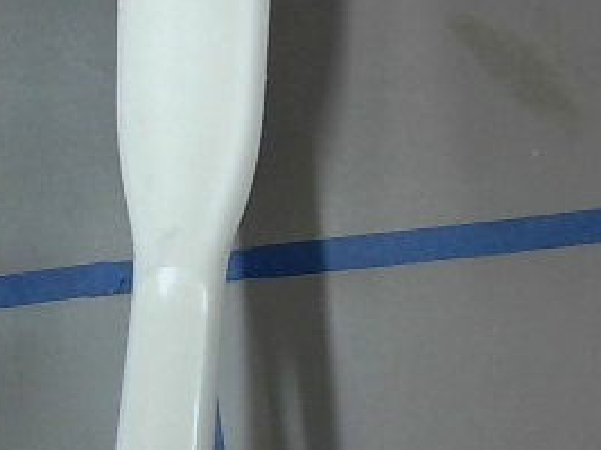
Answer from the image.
Operator: How far off is pixel 382,288 from pixel 12,50? Give it in cm.
Robot: approx. 12.9 centimetres
Operator: Depth reading at pixel 152,10? Give it in cm.
Robot: approx. 24.6 centimetres
Operator: Pixel 211,367 nearer to the lens than pixel 367,349?
Robot: yep
Operator: If I'm looking through this camera, how far away is pixel 12,50? Give it in cm.
Robot: approx. 30.4 centimetres
Operator: Between pixel 152,10 and pixel 211,367, what's the distance? Give it in cm.
Robot: approx. 8.8 centimetres
Operator: In this picture, how far from the camera is pixel 498,204? Give it in cm.
Robot: approx. 30.3 centimetres
